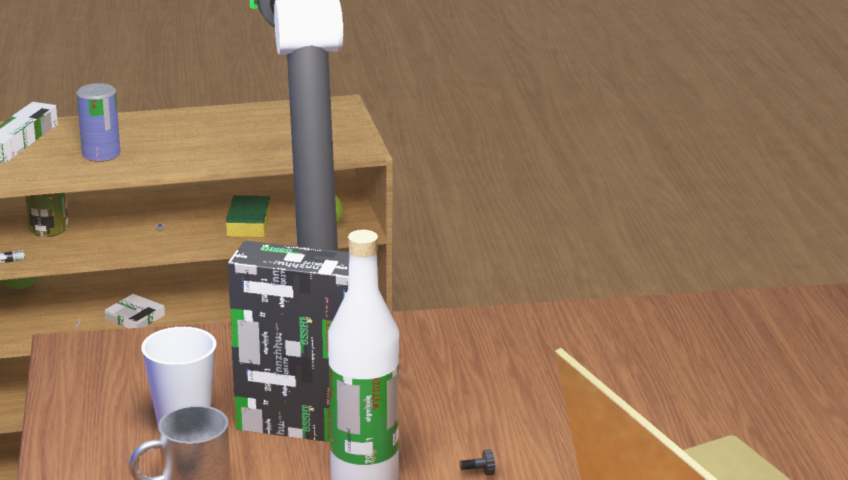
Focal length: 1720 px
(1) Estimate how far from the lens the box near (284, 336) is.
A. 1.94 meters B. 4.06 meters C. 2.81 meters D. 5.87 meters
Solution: A
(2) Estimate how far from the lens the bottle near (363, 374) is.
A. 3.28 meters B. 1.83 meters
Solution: B
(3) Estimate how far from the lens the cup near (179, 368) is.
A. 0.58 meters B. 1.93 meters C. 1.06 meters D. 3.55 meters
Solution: B
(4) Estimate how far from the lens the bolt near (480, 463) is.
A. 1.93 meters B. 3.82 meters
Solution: A
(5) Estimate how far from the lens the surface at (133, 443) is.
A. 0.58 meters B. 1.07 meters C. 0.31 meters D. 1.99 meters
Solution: D
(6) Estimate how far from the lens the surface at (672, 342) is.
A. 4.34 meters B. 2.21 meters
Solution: B
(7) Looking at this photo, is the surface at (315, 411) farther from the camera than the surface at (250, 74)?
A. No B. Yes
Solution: A
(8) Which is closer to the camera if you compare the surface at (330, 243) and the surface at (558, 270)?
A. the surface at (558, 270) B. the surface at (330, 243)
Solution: B
